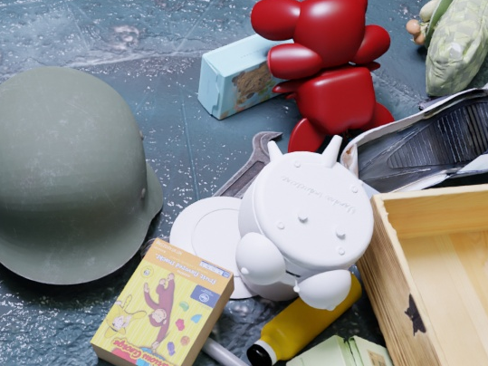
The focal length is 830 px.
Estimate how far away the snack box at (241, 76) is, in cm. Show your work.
Opposite edges: (199, 77), (286, 43)
Real size parallel to the image plane ≈ 12.2 cm
Apparent size = sqrt((286 - 199)^2 + (77 - 43)^2) = 93 px
Distance = focal length * real size / apparent size = 830 * 12.2 / 93 = 108.9 cm
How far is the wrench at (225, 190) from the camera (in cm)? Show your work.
Opposite edges: (143, 252), (266, 131)
Real size parallel to the image plane ≈ 20.2 cm
Apparent size = sqrt((266 - 143)^2 + (252 - 131)^2) = 173 px
Distance = focal length * real size / apparent size = 830 * 20.2 / 173 = 96.9 cm
